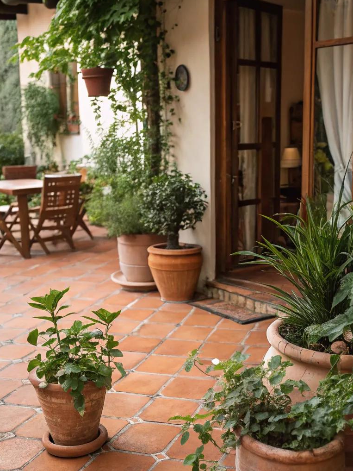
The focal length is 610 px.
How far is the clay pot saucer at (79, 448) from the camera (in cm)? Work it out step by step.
Edges: (43, 447), (108, 438)
Real span ≈ 30.4 cm
Span in pixels = √((108 - 43)² + (447 - 438)²) = 66 px
Distance = focal length × real span / span in pixels = 610 × 30.4 / 66 = 281.0 cm
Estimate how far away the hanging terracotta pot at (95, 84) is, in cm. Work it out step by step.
Edges: (81, 71), (113, 71)
Real span ≈ 31.0 cm
Span in pixels = 113 - 81 = 32 px
Distance = focal length × real span / span in pixels = 610 × 31.0 / 32 = 590.9 cm
